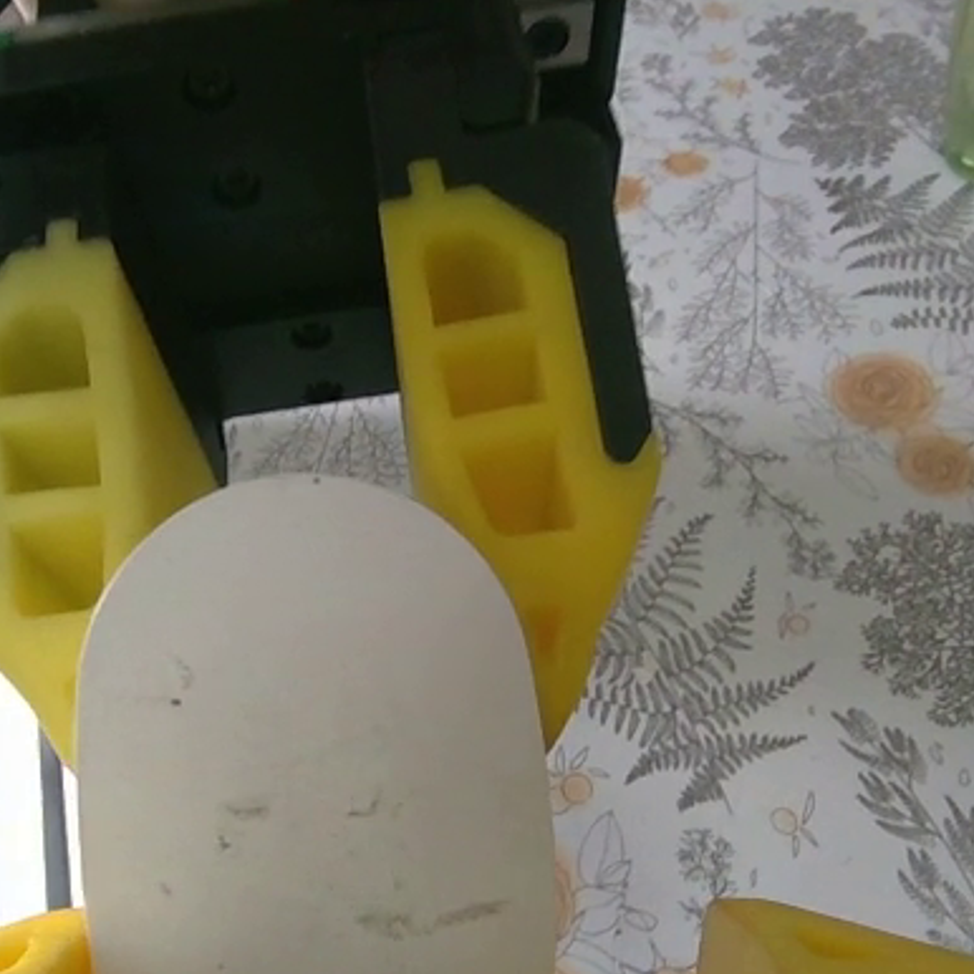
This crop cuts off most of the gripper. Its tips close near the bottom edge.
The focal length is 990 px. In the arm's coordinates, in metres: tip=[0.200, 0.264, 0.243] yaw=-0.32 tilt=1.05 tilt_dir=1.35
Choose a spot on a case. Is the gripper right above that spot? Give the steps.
Case: at (314, 831)
Where the gripper would land: (413, 952)
Error right in the picture ≈ -0.005 m
Error up in the picture ≈ 0.005 m
Picture right, in the arm's axes = (cos(yaw), sin(yaw)) = (cos(-0.32), sin(-0.32)) = (0.949, -0.315)
Picture up, in the arm's axes = (-sin(yaw), cos(yaw)) = (0.315, 0.949)
Move = error right × picture right + error up × picture up = -0.005 × (0.949, -0.315) + 0.005 × (0.315, 0.949) = (-0.003, 0.006) m
Target = tip + move = (0.200, 0.264) + (-0.003, 0.006) = (0.197, 0.270) m
Distance to move = √((-0.003)² + 0.006²) = 0.007 m
Lined up (within 0.02 m)? 0.007 < 0.02, so yes
